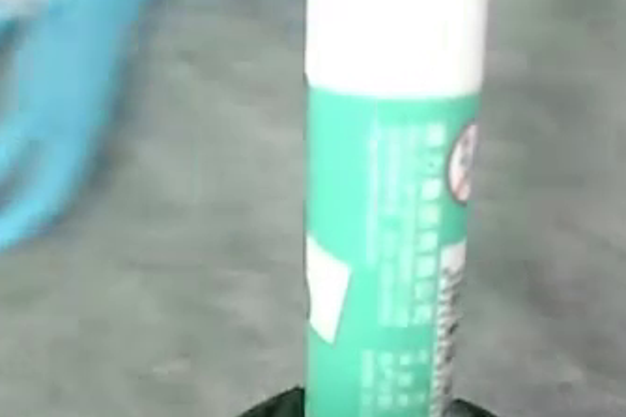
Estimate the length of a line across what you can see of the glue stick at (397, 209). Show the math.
Actual size ≈ 2.1 cm
Endpoints: (305, 205), (466, 212)
Size in pixels = √((466 − 305)² + (212 − 205)²) = 161 px
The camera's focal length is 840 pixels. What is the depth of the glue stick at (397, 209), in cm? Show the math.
Depth = focal length × actual size / size in pixels = 840 × 2.1 / 161 = 11.0 cm
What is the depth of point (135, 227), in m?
0.176
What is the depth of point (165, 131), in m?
0.173
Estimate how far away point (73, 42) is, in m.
0.167
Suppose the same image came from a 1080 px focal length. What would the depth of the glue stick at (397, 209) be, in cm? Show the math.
Depth = focal length × actual size / size in pixels = 1080 × 2.1 / 161 = 14.1 cm
